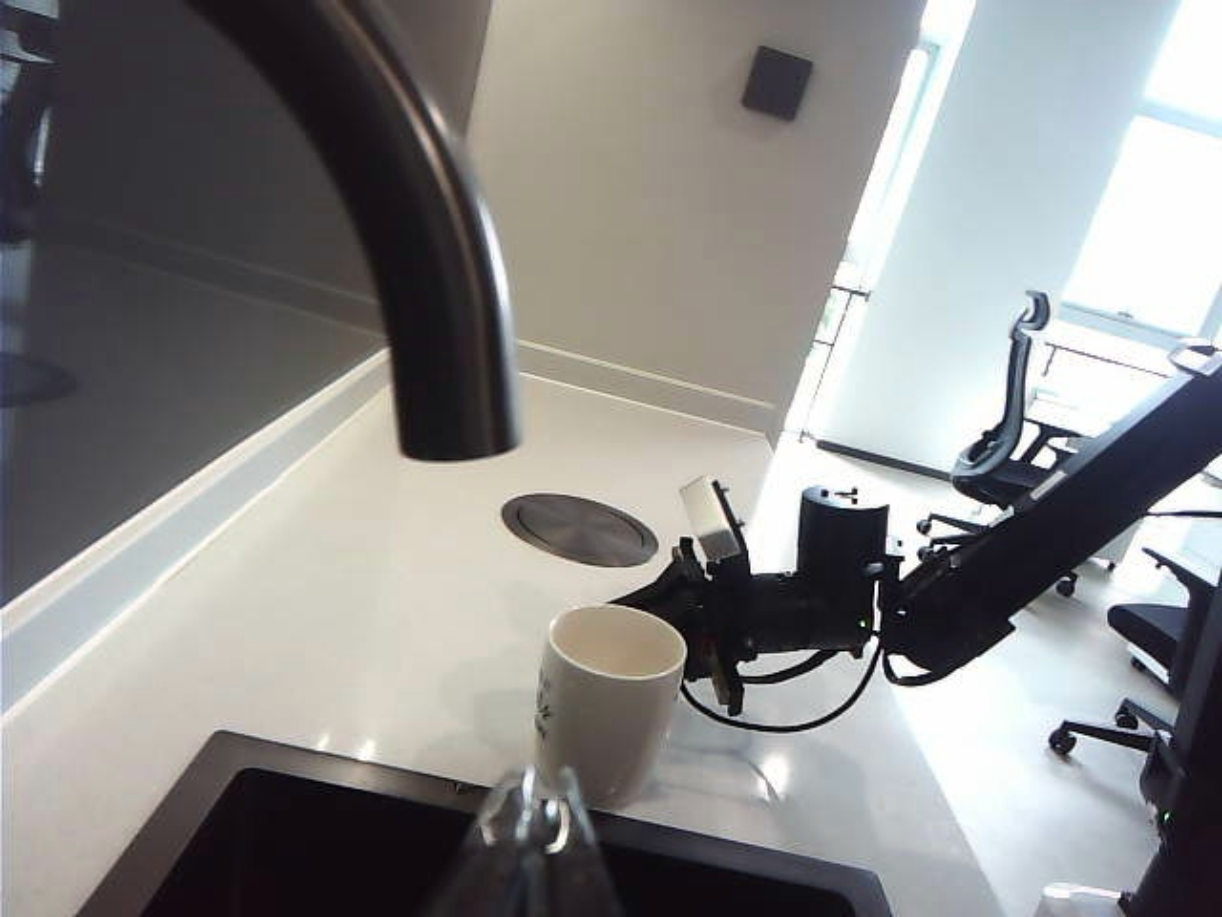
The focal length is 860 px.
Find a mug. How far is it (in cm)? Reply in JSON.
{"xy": [608, 698], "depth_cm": 49.6}
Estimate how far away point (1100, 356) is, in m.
4.379
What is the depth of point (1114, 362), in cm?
438.6
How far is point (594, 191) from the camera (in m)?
1.344
